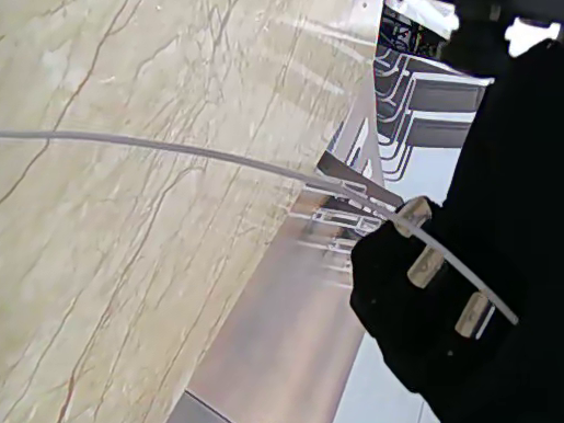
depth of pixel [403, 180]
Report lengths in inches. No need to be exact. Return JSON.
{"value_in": 41}
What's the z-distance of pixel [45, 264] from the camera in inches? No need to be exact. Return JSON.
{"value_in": 12}
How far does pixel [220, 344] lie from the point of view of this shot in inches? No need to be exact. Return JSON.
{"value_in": 26}
